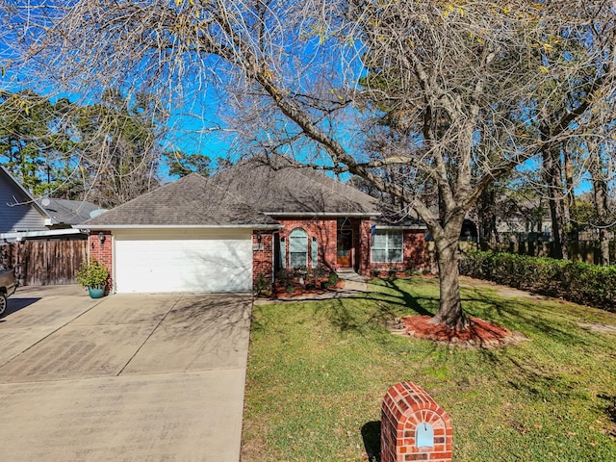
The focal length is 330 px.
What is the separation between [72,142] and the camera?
340 cm

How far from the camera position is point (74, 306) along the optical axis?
30.9ft

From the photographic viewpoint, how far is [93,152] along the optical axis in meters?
3.58

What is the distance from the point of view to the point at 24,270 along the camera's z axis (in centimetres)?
1323

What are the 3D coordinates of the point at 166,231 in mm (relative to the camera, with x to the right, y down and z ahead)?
(-4679, 16, 11039)

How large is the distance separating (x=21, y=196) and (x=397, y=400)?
2026 centimetres

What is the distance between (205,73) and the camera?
4.06 m

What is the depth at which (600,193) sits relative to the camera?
35.6 ft

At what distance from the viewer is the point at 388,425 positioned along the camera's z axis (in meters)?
2.85

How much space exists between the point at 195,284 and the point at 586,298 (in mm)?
12125

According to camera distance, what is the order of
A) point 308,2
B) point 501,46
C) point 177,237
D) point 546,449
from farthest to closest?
point 177,237, point 501,46, point 308,2, point 546,449

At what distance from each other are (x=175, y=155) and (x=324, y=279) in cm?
1042

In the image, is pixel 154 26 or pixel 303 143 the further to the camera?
pixel 303 143

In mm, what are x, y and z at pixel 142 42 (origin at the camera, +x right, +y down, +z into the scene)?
(-1889, -2153, 3807)

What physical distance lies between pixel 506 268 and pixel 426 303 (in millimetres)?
5635

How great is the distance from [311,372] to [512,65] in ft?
19.3

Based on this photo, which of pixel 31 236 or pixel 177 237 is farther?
pixel 31 236

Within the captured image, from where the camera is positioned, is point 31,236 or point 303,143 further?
point 31,236

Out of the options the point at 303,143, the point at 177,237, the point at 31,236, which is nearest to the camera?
the point at 303,143

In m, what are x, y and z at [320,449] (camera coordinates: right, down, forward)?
(0.13, 2.18, 3.33)

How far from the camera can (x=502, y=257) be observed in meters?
13.5

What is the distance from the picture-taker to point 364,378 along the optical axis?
4871 mm

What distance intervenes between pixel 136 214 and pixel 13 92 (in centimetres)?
835
